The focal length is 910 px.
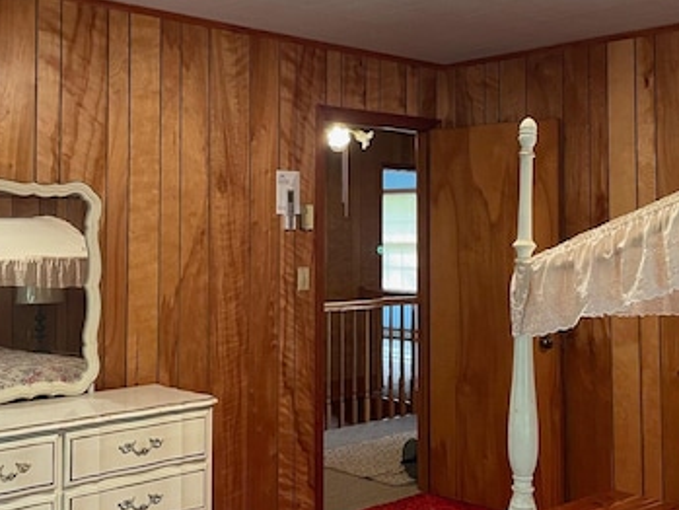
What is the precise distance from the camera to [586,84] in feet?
15.1

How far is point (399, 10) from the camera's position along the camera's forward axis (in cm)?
395

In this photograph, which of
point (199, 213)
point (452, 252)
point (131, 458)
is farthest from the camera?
point (452, 252)

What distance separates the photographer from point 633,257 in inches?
88.3

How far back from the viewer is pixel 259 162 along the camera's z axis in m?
4.42

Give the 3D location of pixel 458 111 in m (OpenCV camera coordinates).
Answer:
(0.69, -0.84, 5.25)

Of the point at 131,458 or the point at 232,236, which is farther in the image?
the point at 232,236

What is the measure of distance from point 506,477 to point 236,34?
2668mm

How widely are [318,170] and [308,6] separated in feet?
3.37

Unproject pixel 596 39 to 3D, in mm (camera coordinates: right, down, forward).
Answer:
(1303, -1091, 4521)

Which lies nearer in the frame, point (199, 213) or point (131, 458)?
point (131, 458)

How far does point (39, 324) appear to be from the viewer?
3680 millimetres

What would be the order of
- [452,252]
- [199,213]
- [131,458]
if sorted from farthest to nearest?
1. [452,252]
2. [199,213]
3. [131,458]

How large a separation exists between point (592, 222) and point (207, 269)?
1.95 meters

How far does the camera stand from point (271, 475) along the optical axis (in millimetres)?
4485

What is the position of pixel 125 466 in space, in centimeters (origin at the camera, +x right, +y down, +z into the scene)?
(-79, 78, 343)

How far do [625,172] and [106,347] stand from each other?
259 centimetres

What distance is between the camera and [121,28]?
3.91 m

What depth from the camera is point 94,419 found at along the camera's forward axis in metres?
3.35

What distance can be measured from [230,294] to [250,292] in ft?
0.38

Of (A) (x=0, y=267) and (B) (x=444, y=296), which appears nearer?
(A) (x=0, y=267)

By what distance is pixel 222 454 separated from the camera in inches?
169

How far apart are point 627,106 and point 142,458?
2.79m
